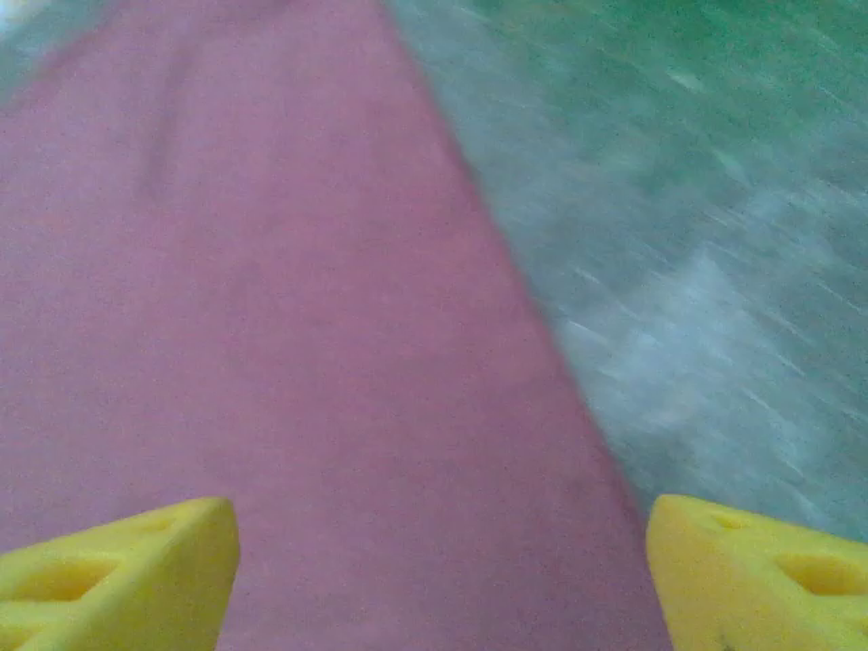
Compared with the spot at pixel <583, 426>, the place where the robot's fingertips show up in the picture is lower.
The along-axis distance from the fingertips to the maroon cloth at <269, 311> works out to 14.8 centimeters.
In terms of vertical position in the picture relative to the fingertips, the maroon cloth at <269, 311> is further up.
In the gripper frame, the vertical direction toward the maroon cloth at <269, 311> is down.
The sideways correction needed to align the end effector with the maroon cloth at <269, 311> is 7.7 centimeters to the left.
